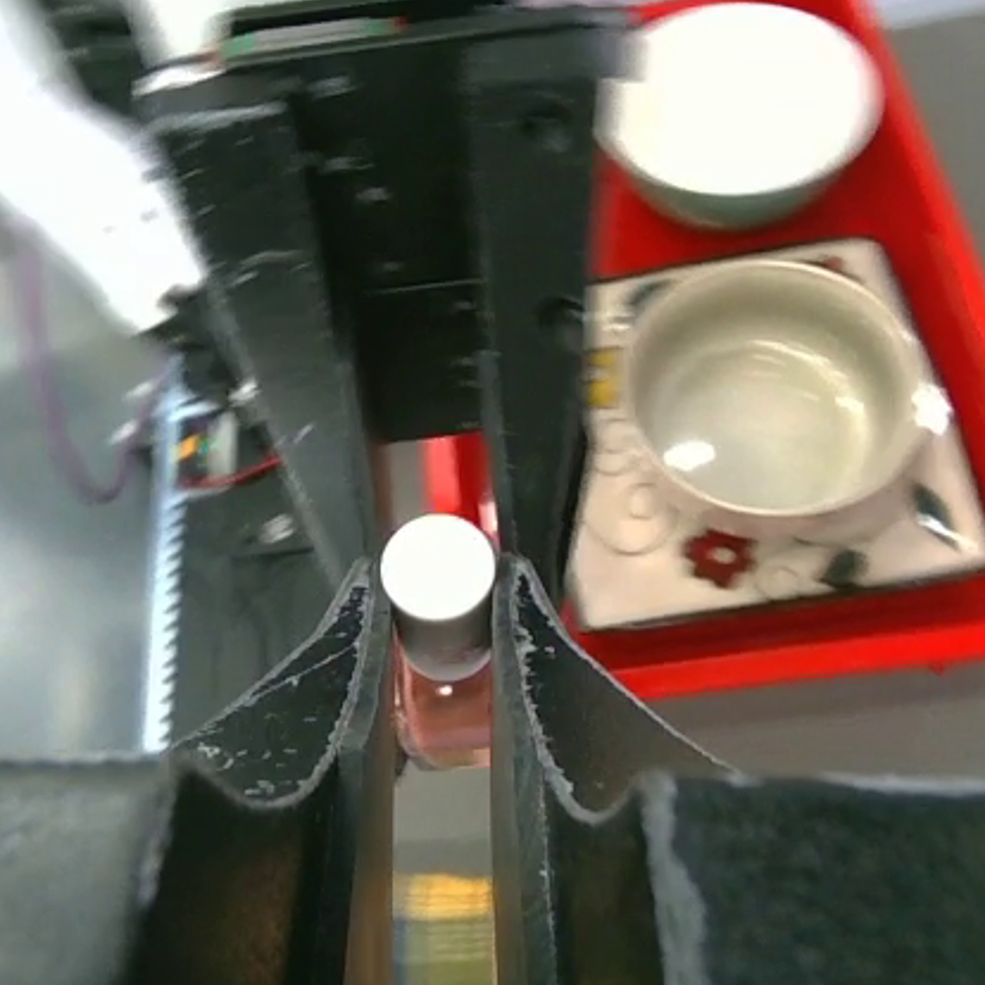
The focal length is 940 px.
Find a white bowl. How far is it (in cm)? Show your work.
Position in the image: (741, 110)
Edge pixels: (644, 196), (820, 20)
Size in pixels = sqrt((820 - 644)**2 + (196 - 20)**2) = 249 px
Actual size ~ 15.6 cm
Distance from the camera = focal length * actual size / size in pixels = 940 * 15.6 / 249 = 58.9 cm
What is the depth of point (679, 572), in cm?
47.5
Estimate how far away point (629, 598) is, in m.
0.471
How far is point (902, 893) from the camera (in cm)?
3.2
